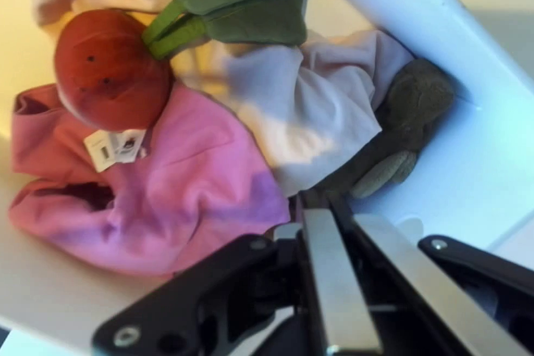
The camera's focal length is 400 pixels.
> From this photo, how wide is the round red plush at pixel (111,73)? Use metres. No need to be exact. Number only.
0.07
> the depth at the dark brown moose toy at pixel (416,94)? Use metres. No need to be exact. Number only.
0.28
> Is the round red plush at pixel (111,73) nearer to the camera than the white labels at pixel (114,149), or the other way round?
round red plush
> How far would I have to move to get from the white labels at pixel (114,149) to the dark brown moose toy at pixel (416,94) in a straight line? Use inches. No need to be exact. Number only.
9
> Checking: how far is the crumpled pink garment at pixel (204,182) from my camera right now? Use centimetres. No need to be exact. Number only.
27
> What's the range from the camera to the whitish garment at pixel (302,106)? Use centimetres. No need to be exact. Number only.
27
